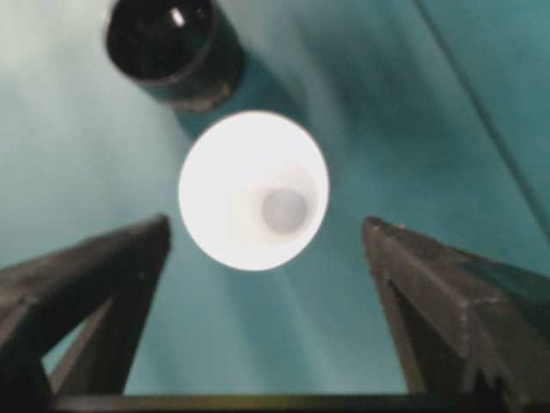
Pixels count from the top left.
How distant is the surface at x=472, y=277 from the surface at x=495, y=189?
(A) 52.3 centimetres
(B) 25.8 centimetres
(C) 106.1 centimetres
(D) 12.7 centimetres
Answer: B
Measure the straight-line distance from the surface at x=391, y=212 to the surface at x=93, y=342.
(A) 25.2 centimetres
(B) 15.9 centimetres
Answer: A
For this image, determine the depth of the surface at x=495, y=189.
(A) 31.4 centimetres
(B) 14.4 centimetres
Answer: A
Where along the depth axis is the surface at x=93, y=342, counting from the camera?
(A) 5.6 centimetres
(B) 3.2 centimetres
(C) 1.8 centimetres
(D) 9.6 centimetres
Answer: D
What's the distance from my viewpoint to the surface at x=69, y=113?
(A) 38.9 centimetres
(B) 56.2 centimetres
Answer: A
